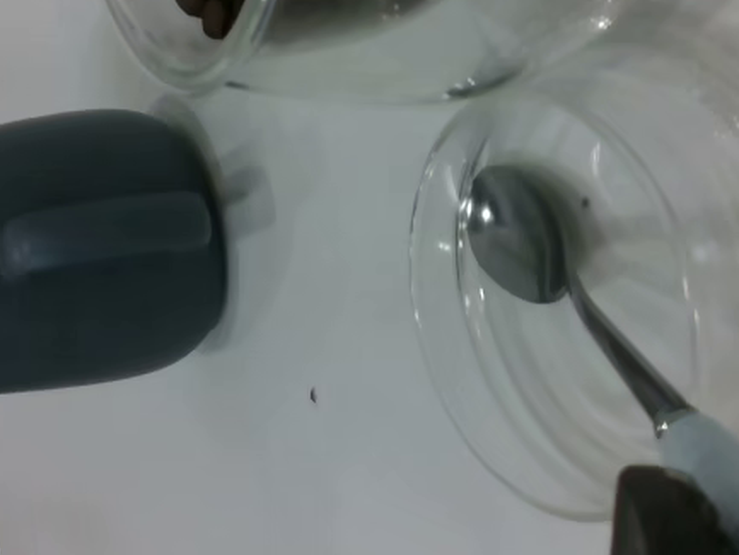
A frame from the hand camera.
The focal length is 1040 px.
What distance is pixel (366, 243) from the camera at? 268 millimeters
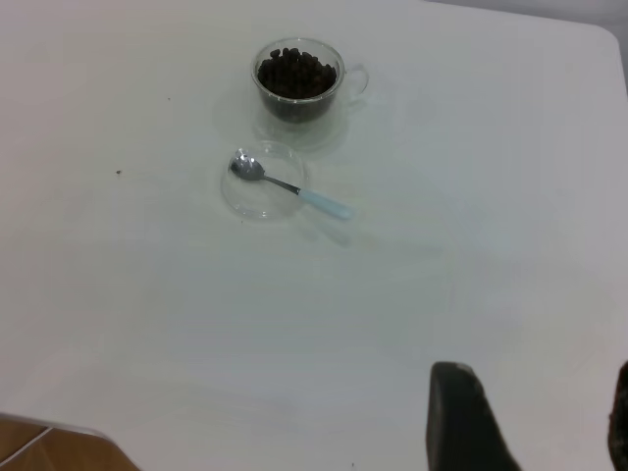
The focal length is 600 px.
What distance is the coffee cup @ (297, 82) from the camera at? 558 millimeters
